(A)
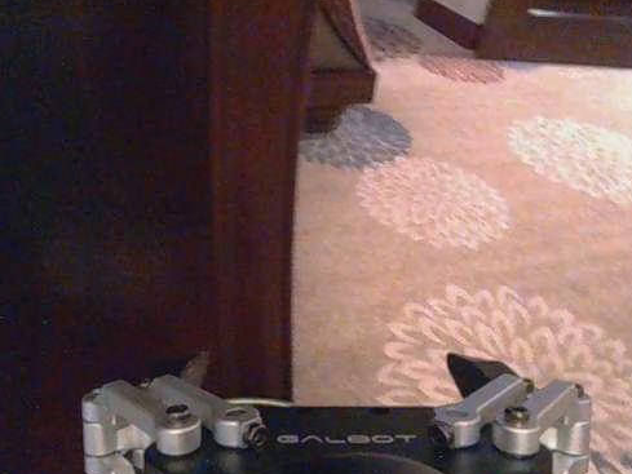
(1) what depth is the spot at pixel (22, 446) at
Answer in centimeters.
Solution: 43 cm
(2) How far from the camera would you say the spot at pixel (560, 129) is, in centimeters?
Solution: 145 cm
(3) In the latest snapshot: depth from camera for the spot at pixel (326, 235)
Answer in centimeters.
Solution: 95 cm
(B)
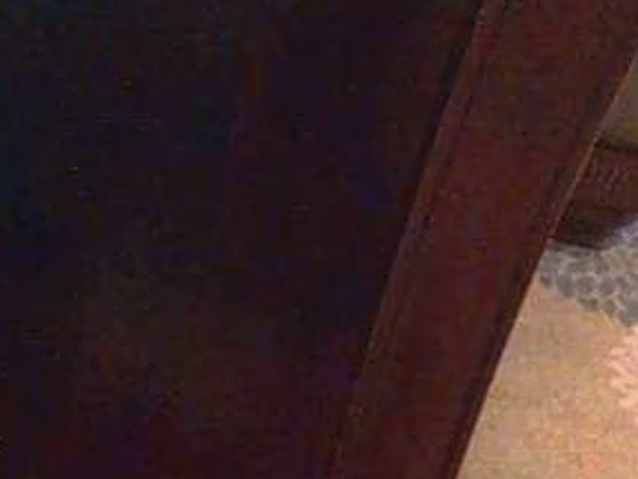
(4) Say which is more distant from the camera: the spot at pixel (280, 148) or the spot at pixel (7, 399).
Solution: the spot at pixel (7, 399)
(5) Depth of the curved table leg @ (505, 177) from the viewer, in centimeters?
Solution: 38 cm
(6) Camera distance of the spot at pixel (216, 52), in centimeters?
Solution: 36 cm
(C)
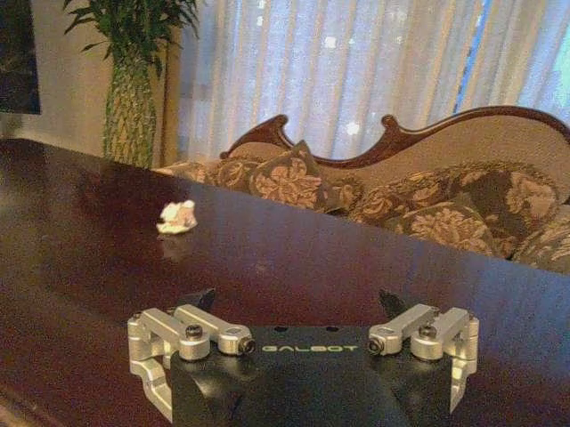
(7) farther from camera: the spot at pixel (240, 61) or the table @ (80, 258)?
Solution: the spot at pixel (240, 61)
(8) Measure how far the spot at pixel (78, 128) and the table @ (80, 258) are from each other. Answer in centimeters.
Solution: 283 cm
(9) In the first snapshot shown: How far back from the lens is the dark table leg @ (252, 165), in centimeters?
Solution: 37 cm
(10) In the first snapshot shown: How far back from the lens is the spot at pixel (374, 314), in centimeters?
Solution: 81 cm
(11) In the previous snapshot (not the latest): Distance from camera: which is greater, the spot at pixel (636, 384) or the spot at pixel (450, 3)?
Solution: the spot at pixel (636, 384)
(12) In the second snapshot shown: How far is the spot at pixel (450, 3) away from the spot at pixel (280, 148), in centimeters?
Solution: 9 cm
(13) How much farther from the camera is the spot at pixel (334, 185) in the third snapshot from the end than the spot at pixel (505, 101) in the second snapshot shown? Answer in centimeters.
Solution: 72 cm
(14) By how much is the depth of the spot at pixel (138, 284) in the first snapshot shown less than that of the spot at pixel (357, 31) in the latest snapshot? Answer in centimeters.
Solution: 182 cm
